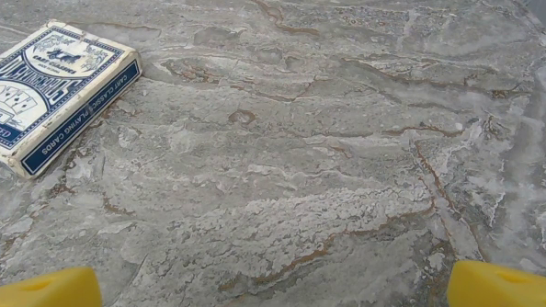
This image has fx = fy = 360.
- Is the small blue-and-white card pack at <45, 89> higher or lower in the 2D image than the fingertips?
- higher
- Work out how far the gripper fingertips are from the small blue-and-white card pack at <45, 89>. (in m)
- 0.164 m
